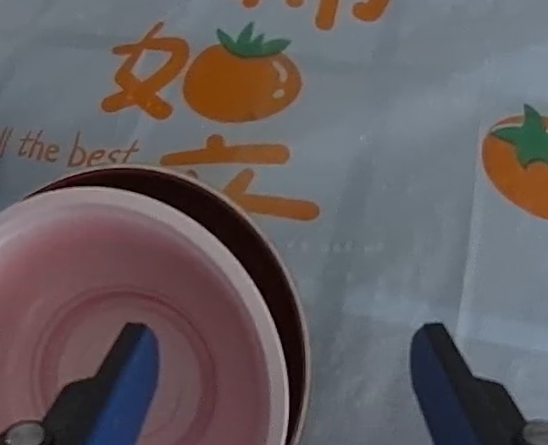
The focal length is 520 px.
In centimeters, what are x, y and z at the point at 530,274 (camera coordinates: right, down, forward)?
(10.5, 2.2, 19.4)

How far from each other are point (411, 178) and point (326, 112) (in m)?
0.049

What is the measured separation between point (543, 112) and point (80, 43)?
9.72 inches

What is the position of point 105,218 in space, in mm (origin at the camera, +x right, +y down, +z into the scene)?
(-51, -1, 152)

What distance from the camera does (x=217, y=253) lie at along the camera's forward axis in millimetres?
143

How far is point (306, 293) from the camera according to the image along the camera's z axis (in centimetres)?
20.4

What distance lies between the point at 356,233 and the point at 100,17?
0.192 m

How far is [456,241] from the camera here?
203 millimetres

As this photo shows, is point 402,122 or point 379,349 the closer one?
point 379,349

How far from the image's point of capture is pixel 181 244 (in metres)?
0.147

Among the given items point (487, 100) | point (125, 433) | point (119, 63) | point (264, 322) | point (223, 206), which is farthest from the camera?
point (119, 63)

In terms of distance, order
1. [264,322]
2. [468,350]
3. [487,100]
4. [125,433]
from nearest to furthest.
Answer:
[125,433], [264,322], [468,350], [487,100]

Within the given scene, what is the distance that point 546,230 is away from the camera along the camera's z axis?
0.654 feet

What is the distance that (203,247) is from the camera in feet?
0.470

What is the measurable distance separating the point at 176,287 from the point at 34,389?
0.235 ft

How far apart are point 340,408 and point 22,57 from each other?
25.5 cm

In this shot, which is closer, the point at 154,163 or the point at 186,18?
the point at 154,163

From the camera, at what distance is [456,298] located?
0.641ft

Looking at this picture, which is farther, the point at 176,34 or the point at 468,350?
the point at 176,34

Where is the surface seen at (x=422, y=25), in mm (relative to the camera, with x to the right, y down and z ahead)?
(75, -99, 240)

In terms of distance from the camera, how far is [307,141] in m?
0.226

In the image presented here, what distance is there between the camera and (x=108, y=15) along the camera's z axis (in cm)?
27.0

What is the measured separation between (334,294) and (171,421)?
80mm
